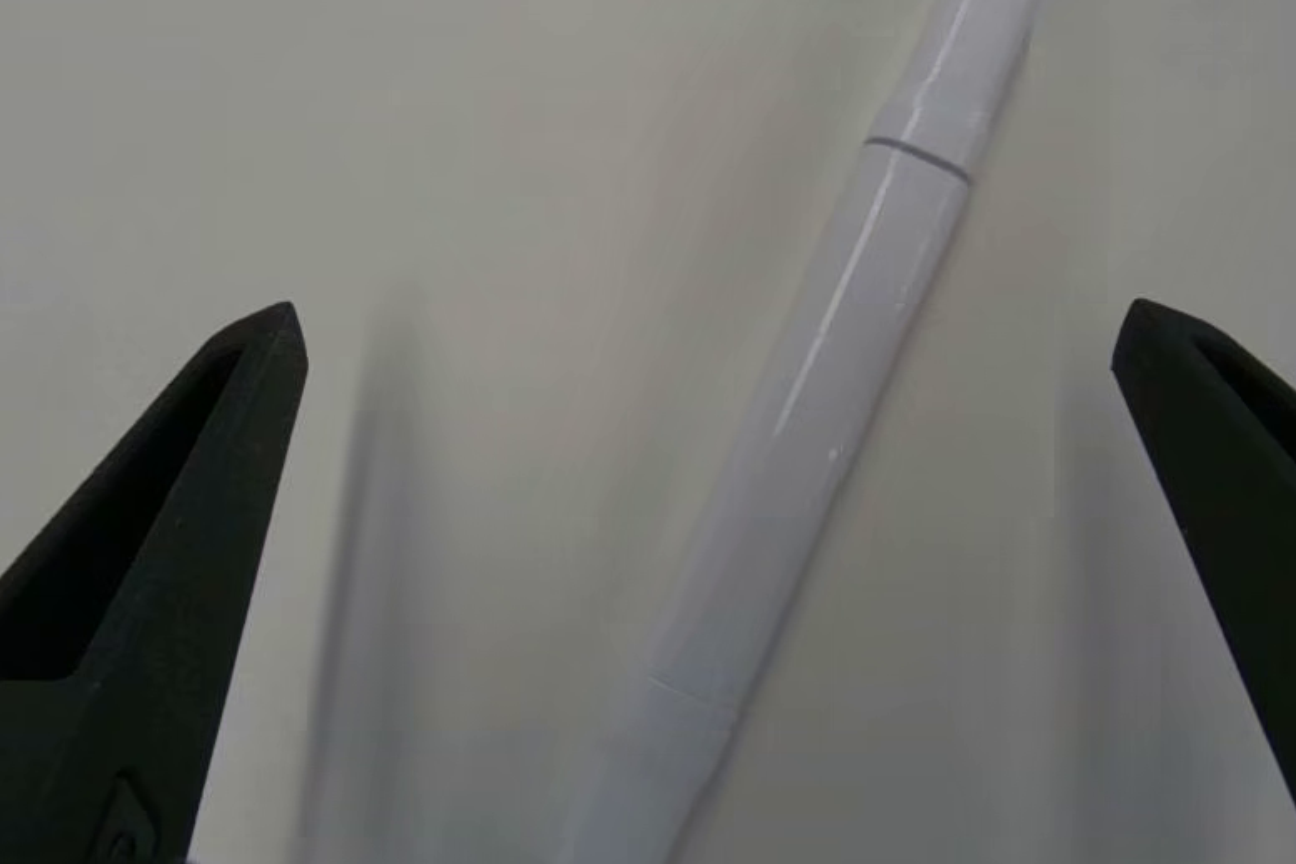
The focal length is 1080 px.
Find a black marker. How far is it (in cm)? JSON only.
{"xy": [829, 406], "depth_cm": 14.7}
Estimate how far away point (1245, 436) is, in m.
0.095
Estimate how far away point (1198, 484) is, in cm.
10.4
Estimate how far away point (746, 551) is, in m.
0.145
